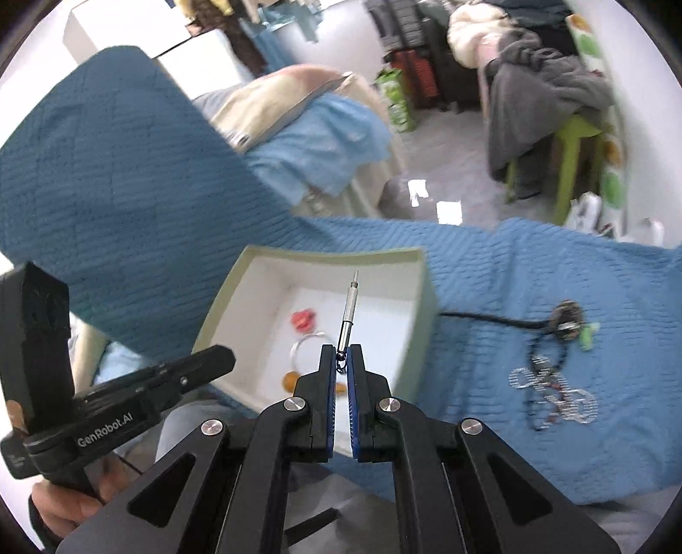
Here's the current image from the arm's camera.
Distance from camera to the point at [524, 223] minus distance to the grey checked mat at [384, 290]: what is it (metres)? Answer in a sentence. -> I don't see any grey checked mat in this image.
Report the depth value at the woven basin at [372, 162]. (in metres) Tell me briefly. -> I don't see any woven basin in this image.
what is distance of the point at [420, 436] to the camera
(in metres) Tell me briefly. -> 0.061 m from the camera.
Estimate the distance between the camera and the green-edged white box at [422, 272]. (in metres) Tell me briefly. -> Roughly 0.212 m.
